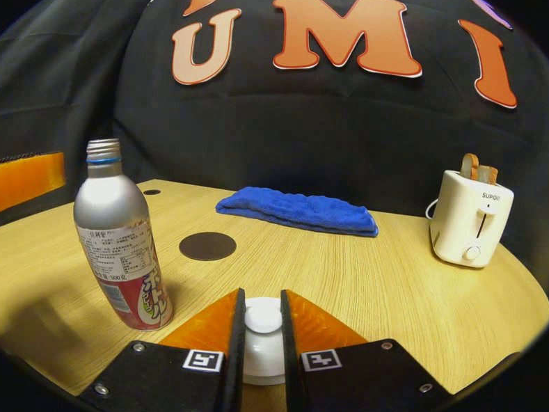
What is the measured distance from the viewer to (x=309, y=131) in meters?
0.537

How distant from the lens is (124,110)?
72.6cm

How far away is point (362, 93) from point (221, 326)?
0.561 meters

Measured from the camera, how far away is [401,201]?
0.525 meters

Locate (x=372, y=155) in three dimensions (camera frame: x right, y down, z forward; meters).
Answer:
(0.245, -0.138, 0.501)

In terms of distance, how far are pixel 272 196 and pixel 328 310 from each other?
1.279 ft

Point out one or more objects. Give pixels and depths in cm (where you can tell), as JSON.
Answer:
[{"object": "dark round coaster", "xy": [207, 246], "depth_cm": 36.9}, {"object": "folded blue towel", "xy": [300, 211], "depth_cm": 49.5}, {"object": "silver water bottle", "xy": [122, 240]}, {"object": "white teacup lid", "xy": [263, 362], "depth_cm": 8.9}, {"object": "wooden table", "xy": [383, 289], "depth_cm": 26.9}, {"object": "white toaster", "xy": [470, 219]}]

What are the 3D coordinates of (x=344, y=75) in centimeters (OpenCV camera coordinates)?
(17.8, -35.6, 43.7)

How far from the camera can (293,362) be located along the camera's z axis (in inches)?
2.89

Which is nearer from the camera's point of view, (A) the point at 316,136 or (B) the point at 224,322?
(B) the point at 224,322

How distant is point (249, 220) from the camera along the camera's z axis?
1.636ft

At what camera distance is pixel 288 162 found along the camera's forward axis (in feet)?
1.953

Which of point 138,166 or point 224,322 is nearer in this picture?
point 224,322

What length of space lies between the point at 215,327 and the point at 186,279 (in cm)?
19.7

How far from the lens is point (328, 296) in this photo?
10.22 inches

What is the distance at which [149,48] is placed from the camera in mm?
590

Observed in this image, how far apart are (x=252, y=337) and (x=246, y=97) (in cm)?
62.0

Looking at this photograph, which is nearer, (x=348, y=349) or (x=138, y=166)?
(x=348, y=349)
